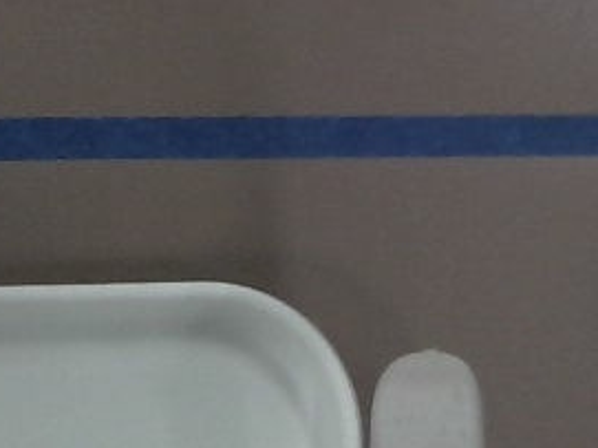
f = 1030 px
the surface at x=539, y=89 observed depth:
9 in.
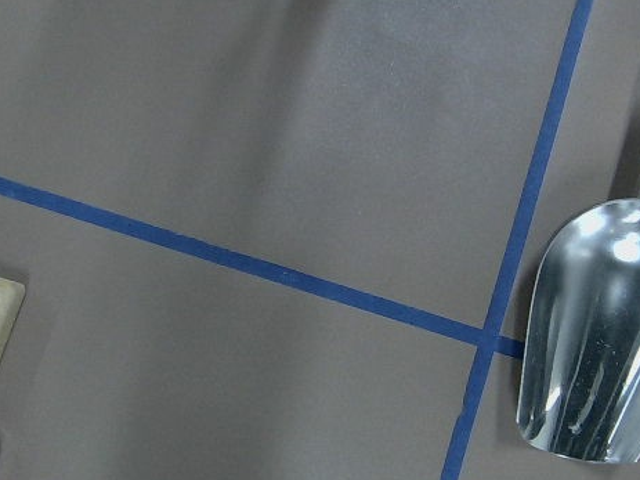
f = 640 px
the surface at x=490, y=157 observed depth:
15 in.
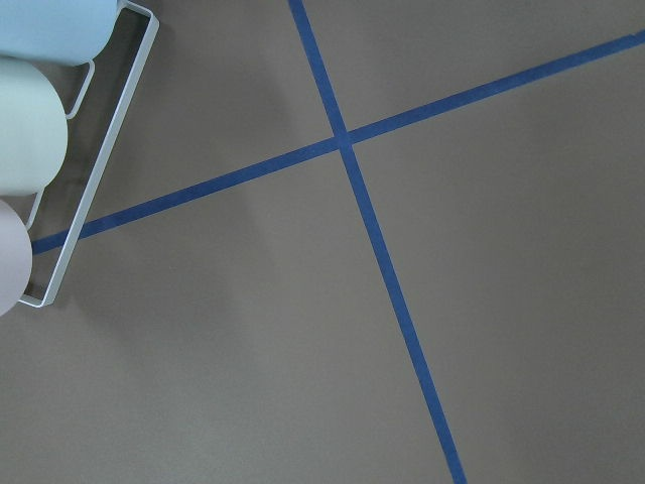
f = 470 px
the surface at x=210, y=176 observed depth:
14 in.
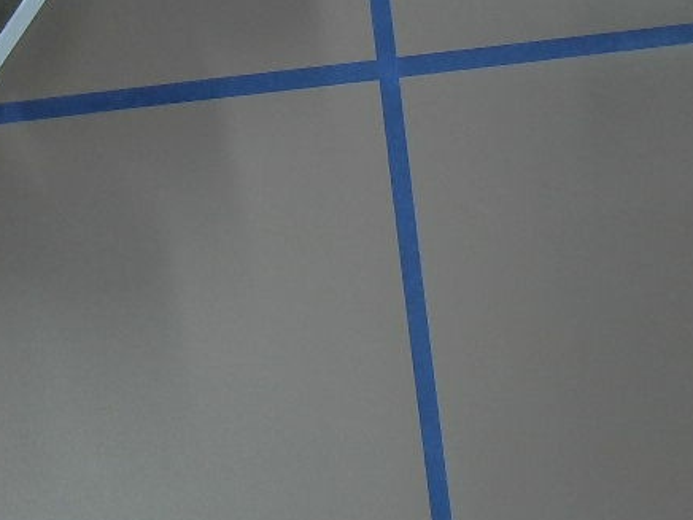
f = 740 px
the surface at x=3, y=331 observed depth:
15 in.
